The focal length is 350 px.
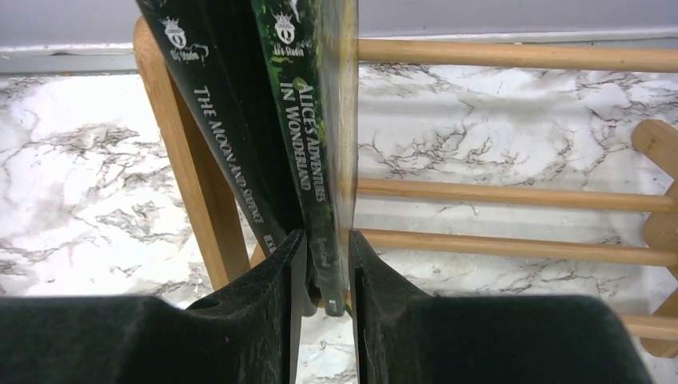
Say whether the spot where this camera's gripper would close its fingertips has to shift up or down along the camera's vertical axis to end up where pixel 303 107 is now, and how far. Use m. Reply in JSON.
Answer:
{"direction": "up", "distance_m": 0.042}

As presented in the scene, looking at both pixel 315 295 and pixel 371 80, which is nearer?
pixel 315 295

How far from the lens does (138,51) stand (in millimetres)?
122

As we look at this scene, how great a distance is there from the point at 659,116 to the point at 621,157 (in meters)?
0.06

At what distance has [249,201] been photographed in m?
0.13

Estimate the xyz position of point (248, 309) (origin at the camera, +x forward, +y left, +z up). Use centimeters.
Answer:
(6.7, 1.8, -2.2)

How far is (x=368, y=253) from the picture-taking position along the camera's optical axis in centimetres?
11.3

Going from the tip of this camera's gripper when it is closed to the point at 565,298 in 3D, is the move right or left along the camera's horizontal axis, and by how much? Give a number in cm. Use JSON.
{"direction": "right", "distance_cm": 2.9}

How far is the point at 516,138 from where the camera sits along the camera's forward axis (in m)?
0.35

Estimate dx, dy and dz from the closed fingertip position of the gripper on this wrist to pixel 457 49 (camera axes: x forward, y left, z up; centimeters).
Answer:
(8.7, -8.6, 11.8)

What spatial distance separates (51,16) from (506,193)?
1.622 feet

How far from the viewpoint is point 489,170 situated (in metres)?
0.35

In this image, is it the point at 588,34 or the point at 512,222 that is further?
the point at 588,34

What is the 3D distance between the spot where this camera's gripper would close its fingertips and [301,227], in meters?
0.01

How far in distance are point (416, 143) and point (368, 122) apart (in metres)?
0.06

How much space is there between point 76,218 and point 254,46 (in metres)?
0.39

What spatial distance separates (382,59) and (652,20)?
32.3 centimetres

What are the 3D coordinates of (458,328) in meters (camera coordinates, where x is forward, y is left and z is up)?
(0.032, -0.011, -0.013)

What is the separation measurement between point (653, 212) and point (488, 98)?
0.576 ft

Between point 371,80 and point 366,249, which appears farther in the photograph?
point 371,80

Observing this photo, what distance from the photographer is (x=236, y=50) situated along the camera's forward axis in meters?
0.09

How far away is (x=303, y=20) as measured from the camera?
7.5cm

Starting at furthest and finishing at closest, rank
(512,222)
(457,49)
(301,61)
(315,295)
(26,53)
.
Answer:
(26,53), (512,222), (457,49), (315,295), (301,61)

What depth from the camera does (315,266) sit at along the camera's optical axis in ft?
0.57

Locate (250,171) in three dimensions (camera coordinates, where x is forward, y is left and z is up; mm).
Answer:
(118, 31, 8)

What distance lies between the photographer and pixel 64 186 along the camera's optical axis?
37.6 centimetres

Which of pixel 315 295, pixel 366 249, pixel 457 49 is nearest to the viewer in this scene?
pixel 366 249
